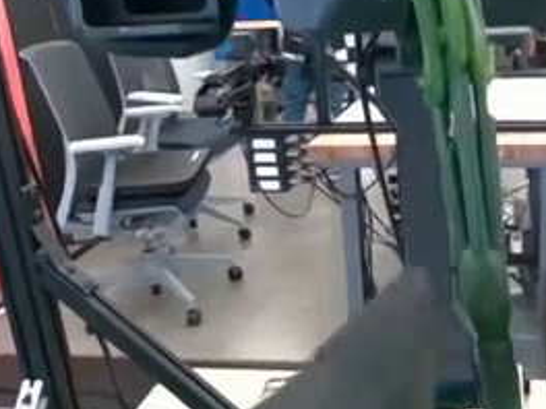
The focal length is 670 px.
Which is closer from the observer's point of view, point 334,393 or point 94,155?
point 334,393

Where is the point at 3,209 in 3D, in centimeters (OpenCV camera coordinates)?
(-22.8, 0.4, 63.8)

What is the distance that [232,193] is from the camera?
397.5 cm

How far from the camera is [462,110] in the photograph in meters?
0.10

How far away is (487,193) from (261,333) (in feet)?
8.23

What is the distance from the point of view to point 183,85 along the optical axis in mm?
3595

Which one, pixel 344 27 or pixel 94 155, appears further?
pixel 94 155

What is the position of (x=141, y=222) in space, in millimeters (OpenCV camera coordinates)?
(-490, 66, 2758)

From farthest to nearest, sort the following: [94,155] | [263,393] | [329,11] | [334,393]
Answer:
[94,155] > [263,393] > [329,11] > [334,393]

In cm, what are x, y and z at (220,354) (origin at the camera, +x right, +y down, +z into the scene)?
(-17.3, 53.3, 248.6)

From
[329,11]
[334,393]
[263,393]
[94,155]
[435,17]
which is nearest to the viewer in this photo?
[334,393]

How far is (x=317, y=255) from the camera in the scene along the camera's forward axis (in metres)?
3.20

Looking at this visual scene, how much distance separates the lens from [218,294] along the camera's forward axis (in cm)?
294.3

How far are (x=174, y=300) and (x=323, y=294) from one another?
0.62 m

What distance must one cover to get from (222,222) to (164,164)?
35.86 inches

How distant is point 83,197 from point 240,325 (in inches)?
29.58

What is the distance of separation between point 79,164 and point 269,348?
0.96 m

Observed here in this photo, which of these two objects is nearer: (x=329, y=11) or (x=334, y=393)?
(x=334, y=393)

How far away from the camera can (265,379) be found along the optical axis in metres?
0.82

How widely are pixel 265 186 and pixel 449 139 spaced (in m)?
1.99

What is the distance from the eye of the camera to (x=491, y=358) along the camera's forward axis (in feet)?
0.35

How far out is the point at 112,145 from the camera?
2541mm

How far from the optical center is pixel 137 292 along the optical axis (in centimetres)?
306.2
